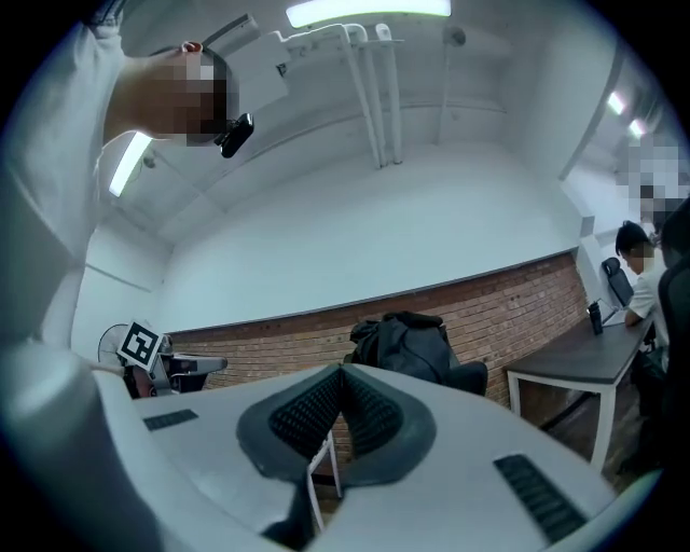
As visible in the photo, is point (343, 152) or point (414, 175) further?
point (343, 152)

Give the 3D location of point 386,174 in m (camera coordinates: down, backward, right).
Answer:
(-1.026, -1.413, 0.401)

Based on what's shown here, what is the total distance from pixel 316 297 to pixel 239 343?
0.930 meters

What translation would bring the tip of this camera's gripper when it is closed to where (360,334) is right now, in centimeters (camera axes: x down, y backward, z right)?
(13.5, -42.3, 5.8)

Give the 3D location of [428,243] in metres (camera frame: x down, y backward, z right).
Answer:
(-0.263, -1.111, 0.611)

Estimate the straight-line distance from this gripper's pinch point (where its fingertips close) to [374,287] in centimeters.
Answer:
102.1

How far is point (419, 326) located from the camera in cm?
44.2

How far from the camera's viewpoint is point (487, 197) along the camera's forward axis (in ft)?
3.601

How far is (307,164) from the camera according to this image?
5.156ft

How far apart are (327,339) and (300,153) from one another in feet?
5.998

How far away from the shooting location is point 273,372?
1.169m

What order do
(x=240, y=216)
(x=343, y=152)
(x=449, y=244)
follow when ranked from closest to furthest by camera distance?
(x=449, y=244), (x=343, y=152), (x=240, y=216)

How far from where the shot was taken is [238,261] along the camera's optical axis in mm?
1498

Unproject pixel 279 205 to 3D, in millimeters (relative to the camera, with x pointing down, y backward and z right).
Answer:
(-790, -1598, -706)

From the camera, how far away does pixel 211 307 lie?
142.0cm

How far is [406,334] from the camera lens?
1.350 ft

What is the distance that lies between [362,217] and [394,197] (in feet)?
1.106

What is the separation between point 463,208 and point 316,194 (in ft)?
4.451

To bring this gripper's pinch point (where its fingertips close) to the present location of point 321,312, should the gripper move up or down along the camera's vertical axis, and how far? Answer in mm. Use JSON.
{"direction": "down", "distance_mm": 206}

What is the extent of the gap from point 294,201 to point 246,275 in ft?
2.934

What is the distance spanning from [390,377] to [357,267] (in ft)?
3.610

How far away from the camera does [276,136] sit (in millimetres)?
1230

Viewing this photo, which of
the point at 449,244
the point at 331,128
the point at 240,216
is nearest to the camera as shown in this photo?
the point at 449,244

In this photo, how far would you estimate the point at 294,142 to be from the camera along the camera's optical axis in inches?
52.37

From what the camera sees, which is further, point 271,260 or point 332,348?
point 271,260

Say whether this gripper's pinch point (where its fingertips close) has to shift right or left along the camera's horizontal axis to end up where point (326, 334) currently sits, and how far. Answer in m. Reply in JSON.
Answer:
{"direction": "left", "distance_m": 0.137}
